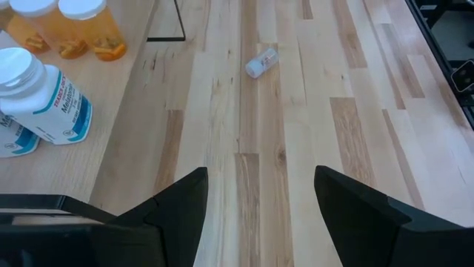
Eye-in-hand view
From the camera's view, is my hand to the right of the orange bottle at (87, 12)?
a. Yes
b. No
Answer: a.
Holding the camera still, in which sideways direction must the small white bottle at (18, 140) be moved to be centred in the image?
a. left
b. right
Answer: b.
In the frame, which way do you look from the orange bottle at (87, 12) to find the small white bottle at (18, 140): down or up?
a. up
b. down
Answer: b.
If we drive the gripper forward 20 centimetres, do the fingertips go past the point where they'd be even with the small white bottle at (18, 140)?
a. No
b. Yes
Answer: b.
